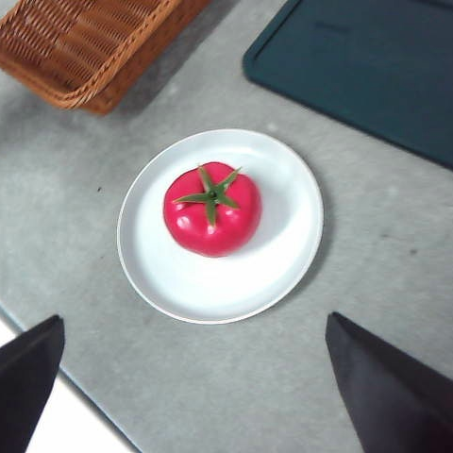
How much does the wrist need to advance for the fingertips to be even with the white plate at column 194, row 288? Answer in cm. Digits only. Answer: 22.3
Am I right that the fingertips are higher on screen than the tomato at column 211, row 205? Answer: no
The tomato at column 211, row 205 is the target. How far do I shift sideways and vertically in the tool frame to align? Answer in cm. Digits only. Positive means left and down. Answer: (-1.2, 3.3)
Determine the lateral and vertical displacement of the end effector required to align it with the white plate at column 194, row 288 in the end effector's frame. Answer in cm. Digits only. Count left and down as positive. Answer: (0.1, 11.5)
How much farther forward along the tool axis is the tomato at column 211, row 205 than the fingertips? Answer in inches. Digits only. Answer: 8.2
